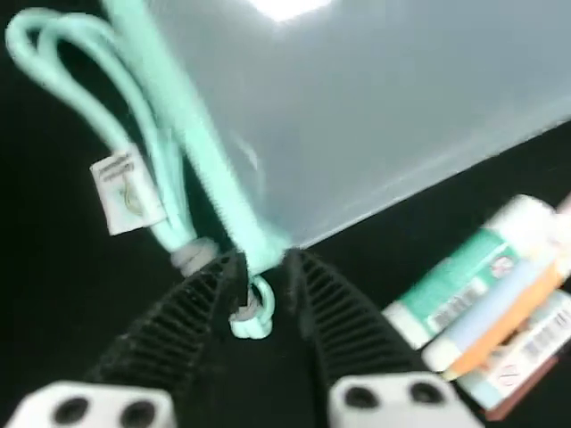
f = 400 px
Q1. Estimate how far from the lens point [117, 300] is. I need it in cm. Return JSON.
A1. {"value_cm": 17.3}

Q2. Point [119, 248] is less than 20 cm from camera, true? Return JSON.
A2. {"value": true}

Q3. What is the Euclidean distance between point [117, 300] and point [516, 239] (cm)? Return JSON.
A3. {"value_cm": 16.6}

